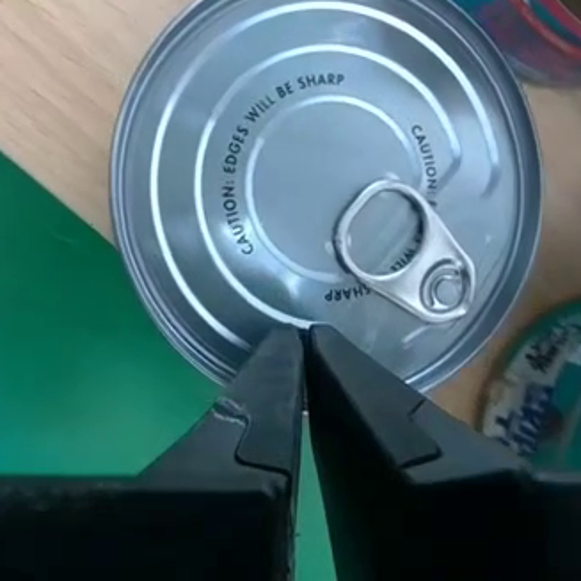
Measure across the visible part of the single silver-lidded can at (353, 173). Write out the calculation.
Physical span ≈ 8.3 cm
Edges: (113, 161), (539, 183)
Span in the image = √((539 − 113)² + (183 − 161)²) = 427 px
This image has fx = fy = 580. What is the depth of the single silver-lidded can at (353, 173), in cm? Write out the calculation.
Distance = focal length × physical span ÷ span in the image = 580 × 8.3 ÷ 427 = 11.3 cm
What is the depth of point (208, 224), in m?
0.104
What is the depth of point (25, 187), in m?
0.169
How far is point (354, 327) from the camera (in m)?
0.111
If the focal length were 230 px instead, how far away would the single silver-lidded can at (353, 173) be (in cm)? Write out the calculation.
Distance = focal length × physical span ÷ span in the image = 230 × 8.3 ÷ 427 = 4.5 cm
